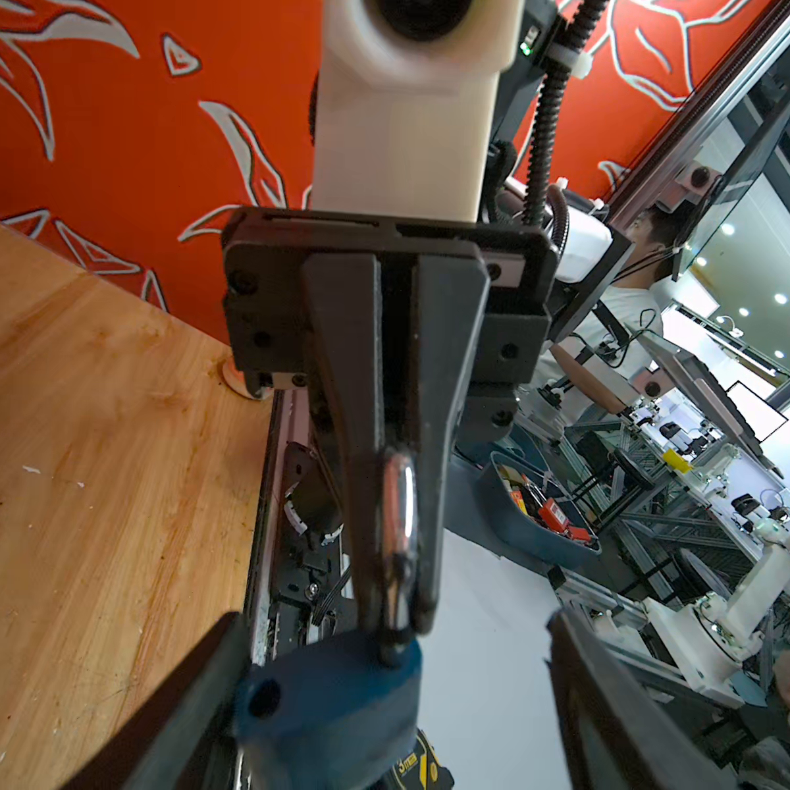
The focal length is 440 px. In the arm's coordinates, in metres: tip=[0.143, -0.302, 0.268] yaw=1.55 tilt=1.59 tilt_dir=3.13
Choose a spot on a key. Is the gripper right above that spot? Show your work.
Key: at (399, 540)
Where the gripper would land: below the picture
Gap right in the picture ≈ -0.016 m
Gap up in the picture ≈ -0.005 m, ignoring height (the point only appears above the landing spot because of the viewpoint)
Picture right, in the arm's axes = (cos(yaw), sin(yaw)) = (cos(1.55), sin(1.55)) = (0.021, 1.000)
Picture up, in the arm's axes = (-sin(yaw), cos(yaw)) = (-1.000, 0.021)
Move = gap right × picture right + gap up × picture up = -0.016 × (0.021, 1.000) + (-0.005) × (-1.000, 0.021) = (0.005, -0.016) m
Target = tip + move = (0.143, -0.302) + (0.005, -0.016) = (0.148, -0.318) m
Distance to move = √(0.005² + (-0.016)²) = 0.017 m
Lined up (within 0.02 m)? 0.017 < 0.02, so yes
